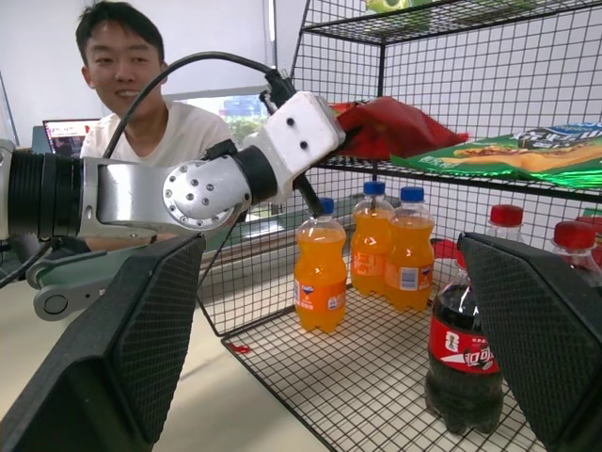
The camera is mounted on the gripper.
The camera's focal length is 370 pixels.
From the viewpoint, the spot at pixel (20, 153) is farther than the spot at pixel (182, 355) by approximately 14.3 centimetres.
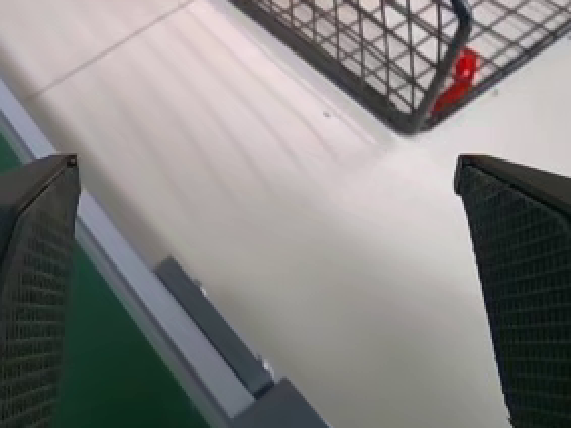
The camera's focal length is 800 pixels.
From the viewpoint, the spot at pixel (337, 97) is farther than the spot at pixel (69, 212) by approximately 19.4 centimetres.
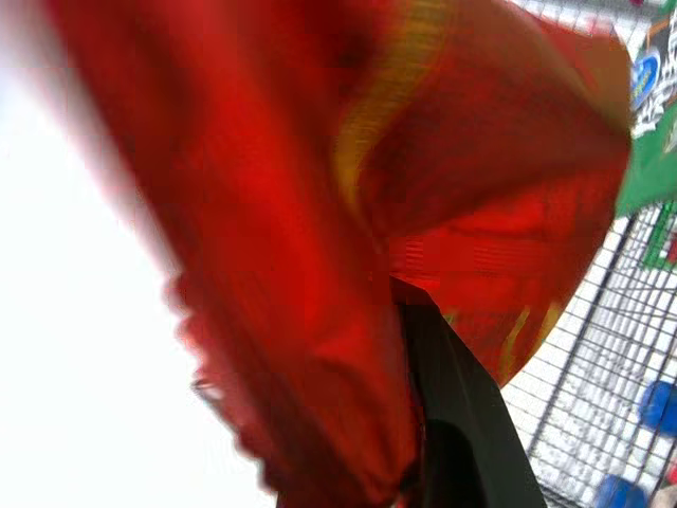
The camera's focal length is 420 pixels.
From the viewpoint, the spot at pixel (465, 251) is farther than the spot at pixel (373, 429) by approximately 4.2 centimetres.
